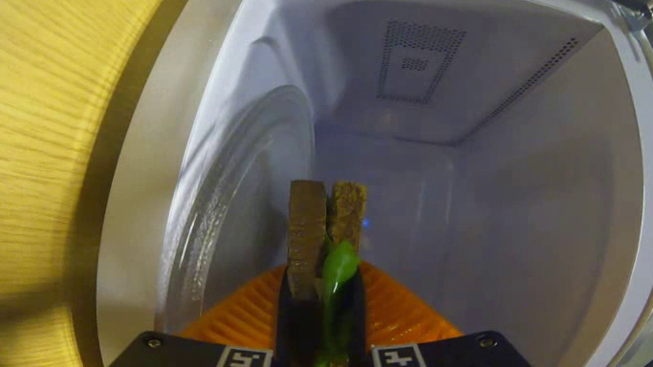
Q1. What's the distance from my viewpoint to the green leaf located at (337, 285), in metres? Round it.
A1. 0.12 metres

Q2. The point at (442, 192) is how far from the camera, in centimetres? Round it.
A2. 31 centimetres

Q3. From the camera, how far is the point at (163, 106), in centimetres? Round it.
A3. 11 centimetres

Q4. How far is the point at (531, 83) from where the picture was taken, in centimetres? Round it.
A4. 17 centimetres

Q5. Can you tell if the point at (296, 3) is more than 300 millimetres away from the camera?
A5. No

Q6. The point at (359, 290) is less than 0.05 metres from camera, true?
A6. No

